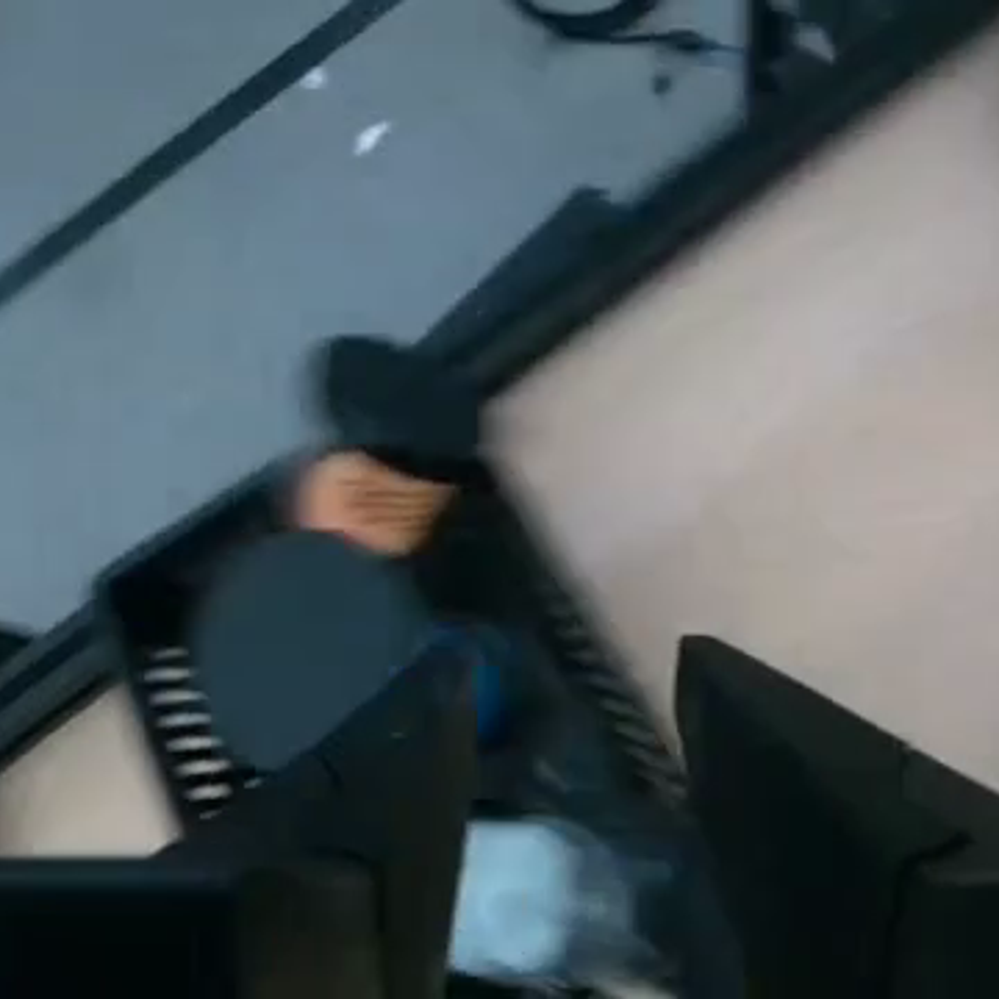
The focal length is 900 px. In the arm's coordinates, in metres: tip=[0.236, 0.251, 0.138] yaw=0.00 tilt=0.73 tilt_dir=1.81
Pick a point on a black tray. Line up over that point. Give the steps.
Black tray: at (573, 645)
Where the gripper would land: (623, 745)
Offset right in the picture ≈ -0.011 m
Offset up in the picture ≈ 0.023 m
Picture right, in the arm's axes = (cos(yaw), sin(yaw)) = (cos(0.00), sin(0.00)) = (1.000, 0.000)
Picture up, in the arm's axes = (-sin(yaw), cos(yaw)) = (0.000, 1.000)
Move = offset right × picture right + offset up × picture up = -0.011 × (1.000, 0.000) + 0.023 × (0.000, 1.000) = (-0.011, 0.023) m
Target = tip + move = (0.236, 0.251) + (-0.011, 0.023) = (0.225, 0.274) m
Distance to move = √((-0.011)² + 0.023²) = 0.025 m
Lined up before the move (within 0.02 m)? 0.025 ≥ 0.02, so no
